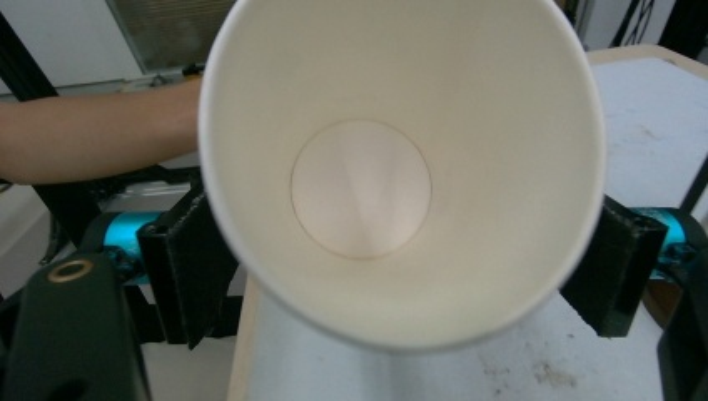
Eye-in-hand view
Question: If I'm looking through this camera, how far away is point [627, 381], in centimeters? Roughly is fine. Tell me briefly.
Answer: Measured from the camera, point [627, 381] is 19 cm away.

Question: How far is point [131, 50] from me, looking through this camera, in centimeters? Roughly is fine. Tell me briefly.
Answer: In camera coordinates, point [131, 50] has a depth of 219 cm.

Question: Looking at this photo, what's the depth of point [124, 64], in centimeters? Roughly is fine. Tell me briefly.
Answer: From where the picture was taken, point [124, 64] is about 224 cm away.

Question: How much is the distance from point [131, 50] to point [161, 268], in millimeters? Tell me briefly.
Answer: distance from point [131, 50] to point [161, 268] is roughly 2659 mm

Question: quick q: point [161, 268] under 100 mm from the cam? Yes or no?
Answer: Yes

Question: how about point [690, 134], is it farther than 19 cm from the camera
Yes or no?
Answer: Yes

